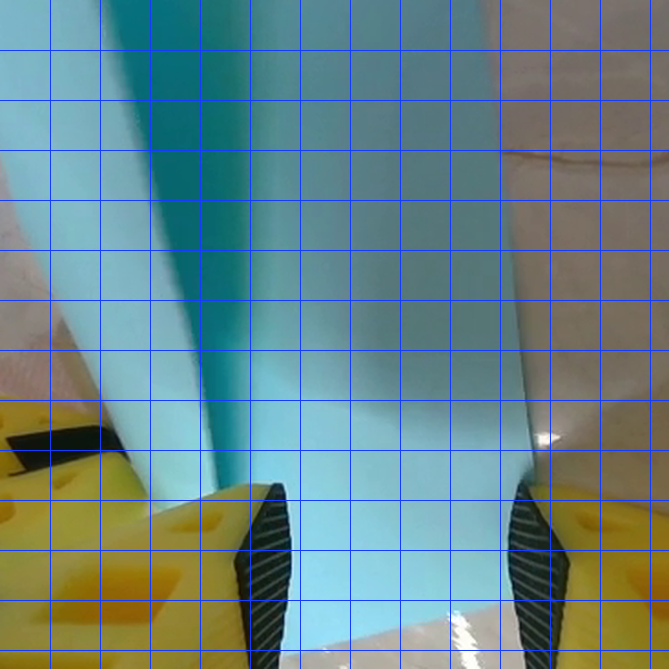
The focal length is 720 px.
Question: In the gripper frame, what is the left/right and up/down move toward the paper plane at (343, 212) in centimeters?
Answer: 0.7 centimeters left / 4.0 centimeters up

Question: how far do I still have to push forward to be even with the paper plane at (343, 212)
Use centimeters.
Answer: 0.8 centimeters

